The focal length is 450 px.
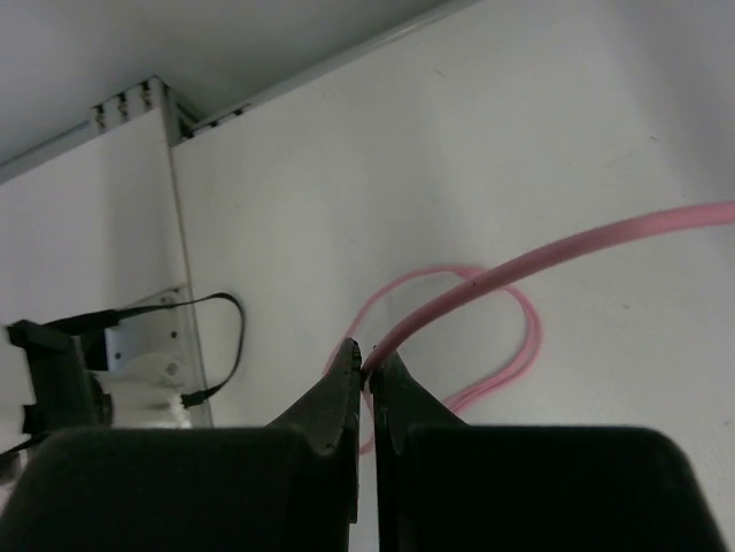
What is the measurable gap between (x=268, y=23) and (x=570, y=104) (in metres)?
0.308

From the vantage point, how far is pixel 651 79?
32.4 cm

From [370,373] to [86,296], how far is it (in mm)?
410

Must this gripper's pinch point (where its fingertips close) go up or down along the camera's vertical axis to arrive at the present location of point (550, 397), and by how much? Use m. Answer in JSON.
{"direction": "down", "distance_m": 0.053}

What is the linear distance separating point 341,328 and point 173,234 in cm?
18.8

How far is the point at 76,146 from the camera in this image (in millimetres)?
484

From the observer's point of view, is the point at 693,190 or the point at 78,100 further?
the point at 78,100

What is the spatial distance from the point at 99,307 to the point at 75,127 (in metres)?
0.224

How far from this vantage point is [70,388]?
0.814ft

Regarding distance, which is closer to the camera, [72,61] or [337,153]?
[337,153]

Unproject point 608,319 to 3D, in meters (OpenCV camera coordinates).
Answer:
(0.160, 0.025, 0.298)

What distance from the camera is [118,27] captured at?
1.388 ft

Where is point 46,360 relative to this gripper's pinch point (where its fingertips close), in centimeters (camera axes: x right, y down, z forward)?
(-17.1, 1.9, 9.4)

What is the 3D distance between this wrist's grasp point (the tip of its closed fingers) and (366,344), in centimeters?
19.6

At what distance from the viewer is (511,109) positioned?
0.352 metres

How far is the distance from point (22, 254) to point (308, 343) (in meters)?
0.332

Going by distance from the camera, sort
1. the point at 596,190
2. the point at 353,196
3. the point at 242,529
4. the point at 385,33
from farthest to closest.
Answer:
the point at 385,33 > the point at 353,196 > the point at 596,190 > the point at 242,529

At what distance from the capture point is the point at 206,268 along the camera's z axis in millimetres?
402

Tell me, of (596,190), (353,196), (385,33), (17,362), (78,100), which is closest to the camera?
(17,362)

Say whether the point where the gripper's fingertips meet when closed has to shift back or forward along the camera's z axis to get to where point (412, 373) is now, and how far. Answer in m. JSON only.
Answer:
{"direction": "forward", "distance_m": 0.180}

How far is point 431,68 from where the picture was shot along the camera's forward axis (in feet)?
1.254

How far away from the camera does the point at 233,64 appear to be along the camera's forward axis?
19.34 inches

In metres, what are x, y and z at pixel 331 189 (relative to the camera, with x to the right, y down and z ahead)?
(-0.031, -0.079, 0.384)

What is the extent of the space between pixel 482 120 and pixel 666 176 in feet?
0.450

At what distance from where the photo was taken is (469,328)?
0.324 meters

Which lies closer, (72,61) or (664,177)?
(664,177)

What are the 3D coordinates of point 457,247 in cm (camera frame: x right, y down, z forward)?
(6.7, -2.6, 34.0)
